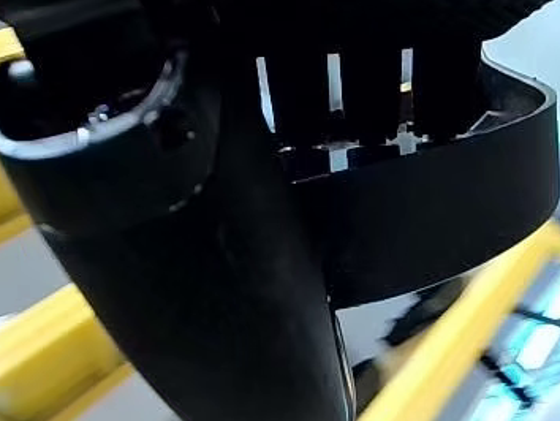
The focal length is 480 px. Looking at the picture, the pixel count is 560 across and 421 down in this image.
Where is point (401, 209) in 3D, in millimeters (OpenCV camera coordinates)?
(21, 0, 81)

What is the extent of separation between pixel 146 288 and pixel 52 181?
18 millimetres

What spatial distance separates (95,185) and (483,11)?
50mm

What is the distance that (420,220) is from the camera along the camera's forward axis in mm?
82

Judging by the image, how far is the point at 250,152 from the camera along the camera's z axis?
0.206 ft

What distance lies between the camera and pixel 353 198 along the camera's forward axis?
79 mm

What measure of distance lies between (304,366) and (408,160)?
38mm

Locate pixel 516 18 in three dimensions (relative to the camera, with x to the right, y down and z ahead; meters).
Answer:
(0.029, -0.024, 0.058)

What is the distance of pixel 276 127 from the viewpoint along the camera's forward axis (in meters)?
0.098

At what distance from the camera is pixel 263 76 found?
0.298ft

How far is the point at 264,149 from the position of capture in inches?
2.59

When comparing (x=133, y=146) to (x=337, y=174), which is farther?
(x=337, y=174)

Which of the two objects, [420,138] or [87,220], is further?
[420,138]

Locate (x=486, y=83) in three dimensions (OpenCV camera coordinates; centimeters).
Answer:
(4.6, -2.8, 10.4)

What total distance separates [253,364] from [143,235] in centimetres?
2.9

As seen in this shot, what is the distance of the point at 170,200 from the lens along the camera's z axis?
0.194 feet

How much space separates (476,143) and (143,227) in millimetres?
55

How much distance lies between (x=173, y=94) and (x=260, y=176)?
1.6 cm

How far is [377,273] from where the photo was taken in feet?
0.283

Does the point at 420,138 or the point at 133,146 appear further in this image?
the point at 420,138

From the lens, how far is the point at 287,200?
69mm
